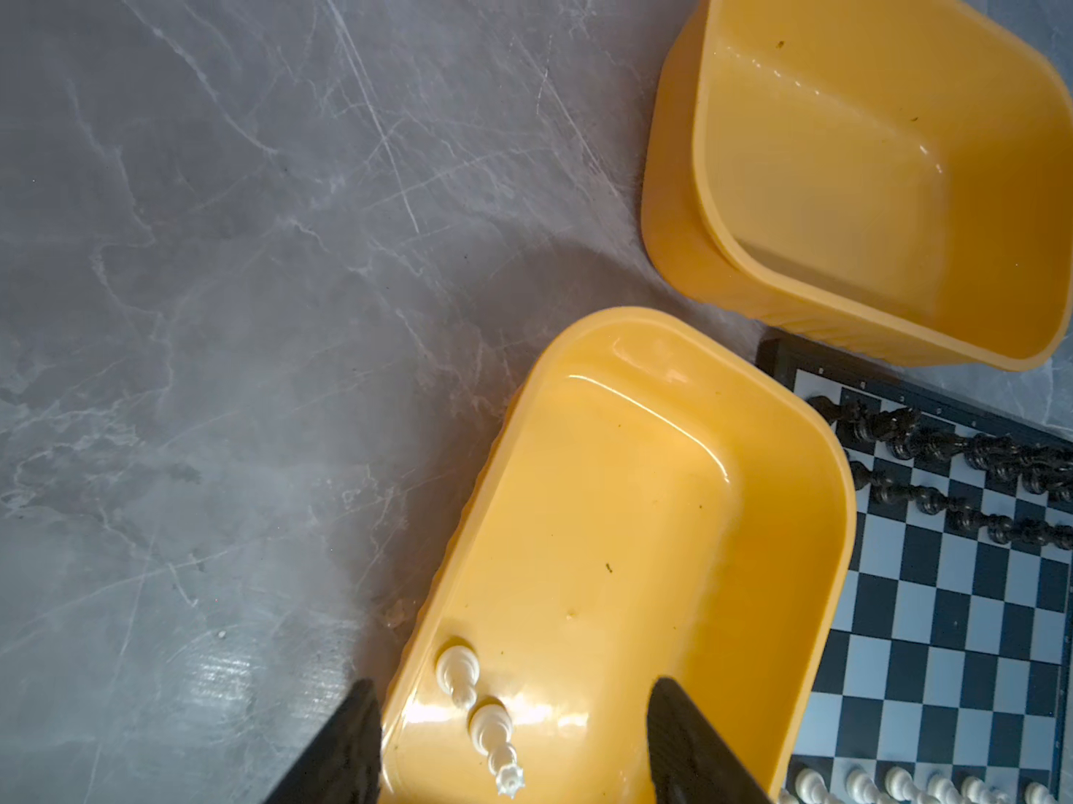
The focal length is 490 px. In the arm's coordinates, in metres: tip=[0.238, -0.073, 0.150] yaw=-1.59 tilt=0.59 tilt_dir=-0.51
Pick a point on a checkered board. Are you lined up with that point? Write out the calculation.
Checkered board: pixel (945, 657)
Where the gripper would land: (447, 602)
Gap right in the picture: about 0.314 m
Gap up in the picture: about -0.072 m
Picture right, in the arm's axes = (cos(yaw), sin(yaw)) = (cos(-1.59), sin(-1.59)) = (-0.019, -1.000)
Picture up, in the arm's axes = (-sin(yaw), cos(yaw)) = (1.000, -0.019)
Move = gap right * picture right + gap up * picture up = 0.314 * (-0.019, -1.000) + (-0.072) * (1.000, -0.019) = (-0.078, -0.313) m
New position = tip + move = (0.238, -0.073) + (-0.078, -0.313) = (0.160, -0.386) m
Length of the move = sqrt((-0.078)^2 + (-0.313)^2) = 0.323 m
Lined up (within 0.02 m)? 0.323 >= 0.02, so no
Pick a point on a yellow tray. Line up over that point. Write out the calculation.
Yellow tray: pixel (648, 551)
Where the gripper would land: (447, 602)
Gap right in the picture: about 0.116 m
Gap up in the picture: about -0.002 m
Picture right, in the arm's axes = (cos(yaw), sin(yaw)) = (cos(-1.59), sin(-1.59)) = (-0.019, -1.000)
Picture up, in the arm's axes = (-sin(yaw), cos(yaw)) = (1.000, -0.019)
Move = gap right * picture right + gap up * picture up = 0.116 * (-0.019, -1.000) + (-0.002) * (1.000, -0.019) = (-0.004, -0.116) m
New position = tip + move = (0.238, -0.073) + (-0.004, -0.116) = (0.234, -0.189) m
Length of the move = sqrt((-0.004)^2 + (-0.116)^2) = 0.116 m
Lined up already (within 0.02 m)? 0.116 >= 0.02, so no
